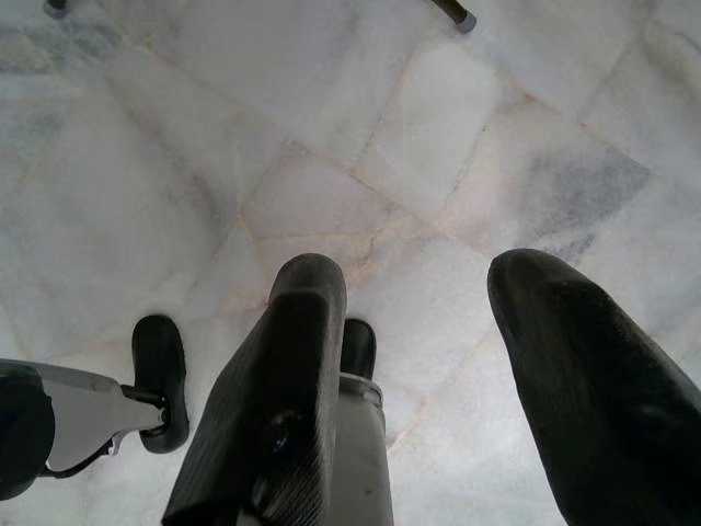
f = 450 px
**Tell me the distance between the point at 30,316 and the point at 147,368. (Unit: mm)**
About 207 millimetres.

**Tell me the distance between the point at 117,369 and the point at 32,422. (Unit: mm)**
About 345 millimetres.

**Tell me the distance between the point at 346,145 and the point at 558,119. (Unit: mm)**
About 323 millimetres.

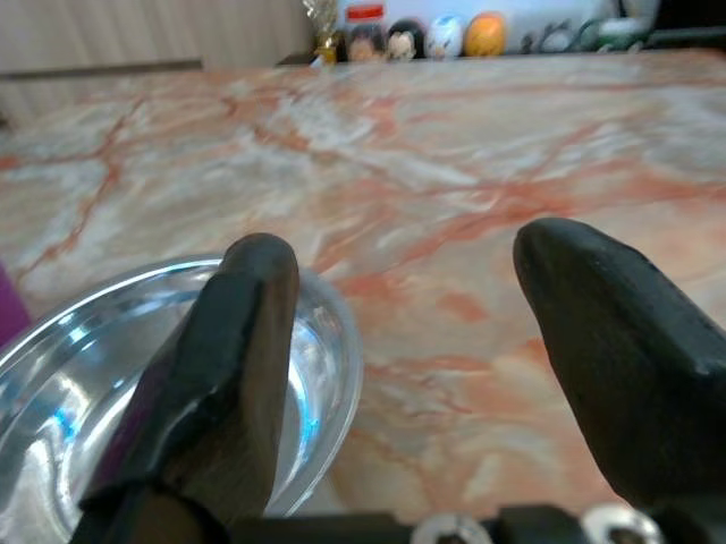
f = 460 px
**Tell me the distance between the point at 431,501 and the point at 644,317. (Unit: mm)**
About 127 millimetres.

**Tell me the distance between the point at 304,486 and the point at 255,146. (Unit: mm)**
About 443 millimetres.

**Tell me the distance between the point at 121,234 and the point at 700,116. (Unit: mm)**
About 569 millimetres.

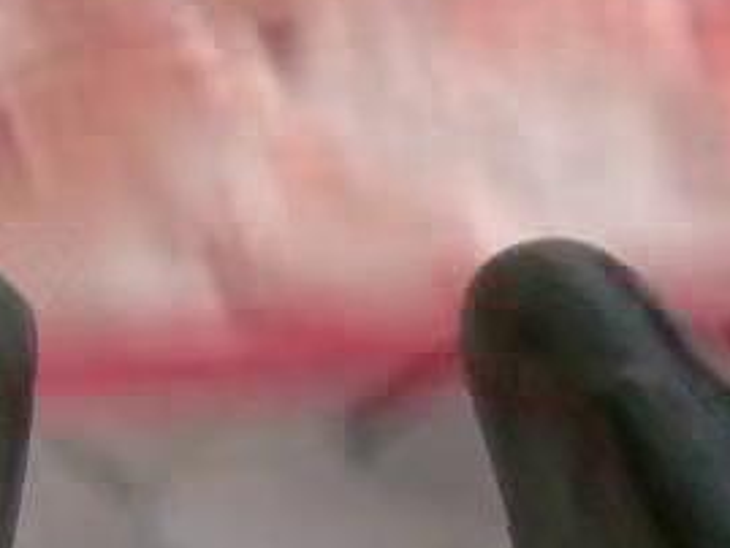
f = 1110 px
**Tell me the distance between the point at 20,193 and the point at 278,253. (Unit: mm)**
About 64 millimetres.

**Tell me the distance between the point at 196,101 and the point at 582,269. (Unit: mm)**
About 174 millimetres.

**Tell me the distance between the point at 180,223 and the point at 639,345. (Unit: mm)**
About 150 millimetres.

